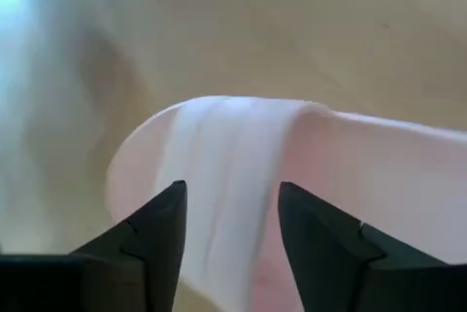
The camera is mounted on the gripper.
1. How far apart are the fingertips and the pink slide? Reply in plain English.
Measured from the fingertips, the pink slide is 9.9 centimetres away.
